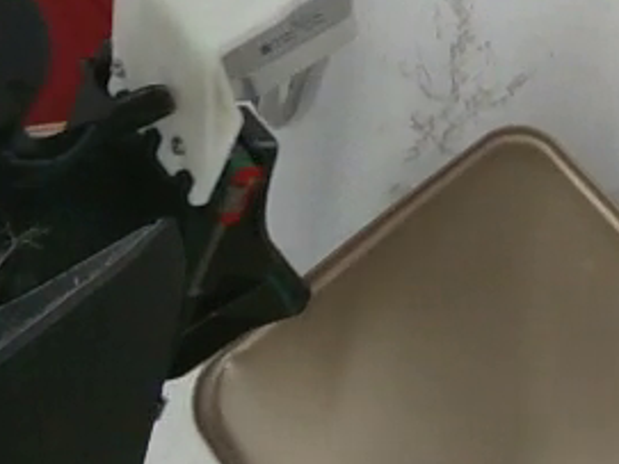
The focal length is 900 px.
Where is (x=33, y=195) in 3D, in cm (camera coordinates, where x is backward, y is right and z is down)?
(-24.4, -7.1, -1.0)

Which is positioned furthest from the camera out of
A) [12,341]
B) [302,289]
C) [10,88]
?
[302,289]

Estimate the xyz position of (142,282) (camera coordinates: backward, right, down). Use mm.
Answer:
(-138, -24, 7)

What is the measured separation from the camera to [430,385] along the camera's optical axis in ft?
1.196

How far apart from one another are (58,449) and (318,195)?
0.379m

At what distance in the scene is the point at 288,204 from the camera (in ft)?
1.605

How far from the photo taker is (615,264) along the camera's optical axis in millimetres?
361

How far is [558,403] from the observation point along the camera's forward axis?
356mm

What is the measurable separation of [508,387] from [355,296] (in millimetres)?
72

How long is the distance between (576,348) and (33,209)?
219mm

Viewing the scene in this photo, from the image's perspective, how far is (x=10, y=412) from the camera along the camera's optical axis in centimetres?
9.9

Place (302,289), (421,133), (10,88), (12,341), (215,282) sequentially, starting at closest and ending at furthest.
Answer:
1. (12,341)
2. (10,88)
3. (215,282)
4. (302,289)
5. (421,133)

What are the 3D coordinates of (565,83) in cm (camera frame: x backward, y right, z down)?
(-46.2, 13.7, -7.9)

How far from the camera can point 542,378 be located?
35.9 centimetres

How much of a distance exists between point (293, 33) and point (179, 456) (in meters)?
0.298

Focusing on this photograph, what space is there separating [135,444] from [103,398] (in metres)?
0.016

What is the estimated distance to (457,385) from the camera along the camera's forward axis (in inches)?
14.29

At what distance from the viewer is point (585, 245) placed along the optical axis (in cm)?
36.5

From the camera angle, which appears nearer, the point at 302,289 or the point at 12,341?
the point at 12,341

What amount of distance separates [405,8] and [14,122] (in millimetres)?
348

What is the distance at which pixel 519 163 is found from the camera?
0.373 metres

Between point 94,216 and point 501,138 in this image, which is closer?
point 94,216
